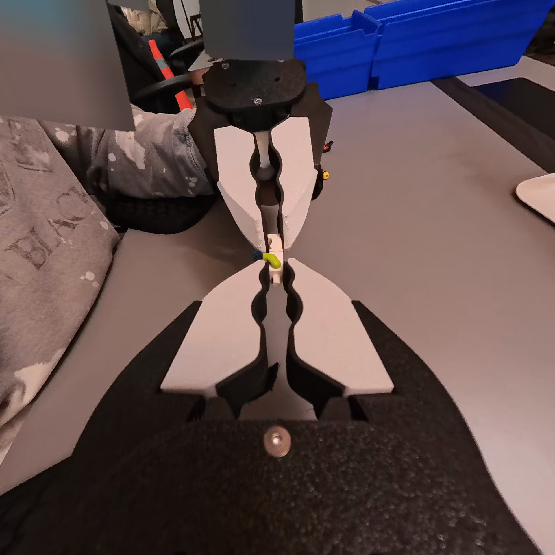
Measured from the camera, the farther of point (121,527) and the legs @ (274,241) is the legs @ (274,241).
Point (137,175) appears at a camera distance of 31.1 centimeters.
The torso @ (275,270) lies at roughly 13.3 centimeters from the camera.
The range from the camera to point (462,370) is 17.4 centimeters.
